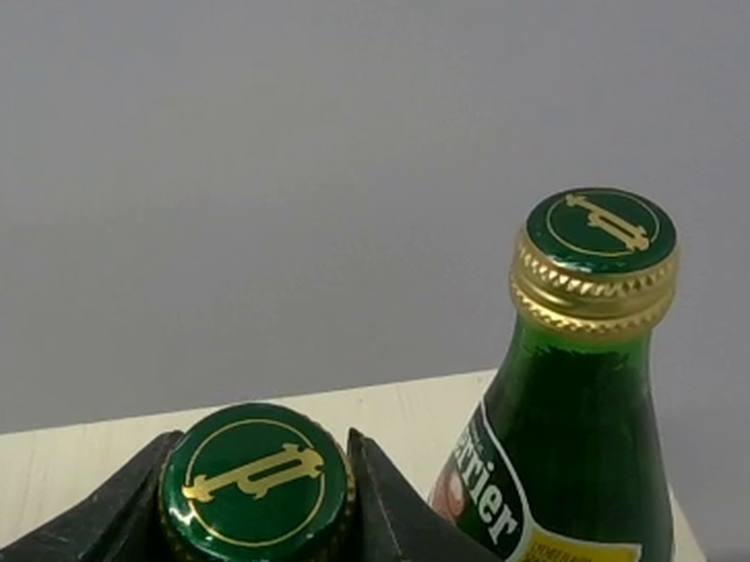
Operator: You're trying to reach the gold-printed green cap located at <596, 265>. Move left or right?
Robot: right
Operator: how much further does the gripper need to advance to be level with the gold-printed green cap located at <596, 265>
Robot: 1.6 cm
